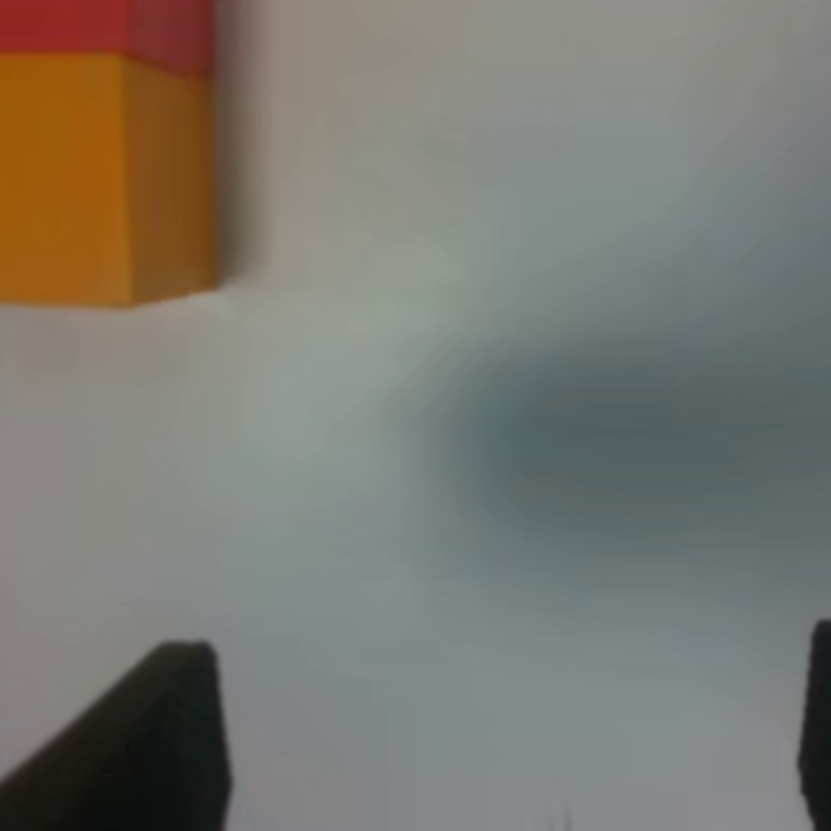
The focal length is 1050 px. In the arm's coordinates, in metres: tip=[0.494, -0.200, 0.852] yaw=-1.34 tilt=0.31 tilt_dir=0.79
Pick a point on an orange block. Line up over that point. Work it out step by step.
Orange block: at (63, 165)
Spot straight below the gripper: (548, 493)
Gap right in the image ≈ -0.078 m
Gap up in the image ≈ 0.063 m
Image right, in the arm's axes = (cos(yaw), sin(yaw)) = (cos(-1.34), sin(-1.34)) = (0.229, -0.973)
Image up, in the arm's axes = (-sin(yaw), cos(yaw)) = (0.973, 0.229)
Move = gap right * image right + gap up * image up = -0.078 * (0.229, -0.973) + 0.063 * (0.973, 0.229) = (0.043, 0.090) m
New position = tip + move = (0.494, -0.200) + (0.043, 0.090) = (0.537, -0.110) m
Length of the move = sqrt(0.043^2 + 0.090^2) = 0.100 m
Lined up to begin with (within 0.02 m)? 0.100 >= 0.02, so no
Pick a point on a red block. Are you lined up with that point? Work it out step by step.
Red block: at (167, 33)
Spot straight below the gripper: (548, 493)
Gap right in the image ≈ -0.068 m
Gap up in the image ≈ 0.088 m
Image right, in the arm's axes = (cos(yaw), sin(yaw)) = (cos(-1.34), sin(-1.34)) = (0.229, -0.973)
Image up, in the arm's axes = (-sin(yaw), cos(yaw)) = (0.973, 0.229)
Move = gap right * image right + gap up * image up = -0.068 * (0.229, -0.973) + 0.088 * (0.973, 0.229) = (0.070, 0.086) m
New position = tip + move = (0.494, -0.200) + (0.070, 0.086) = (0.564, -0.114) m
Length of the move = sqrt(0.070^2 + 0.086^2) = 0.111 m
Lined up (within 0.02 m)? 0.111 >= 0.02, so no
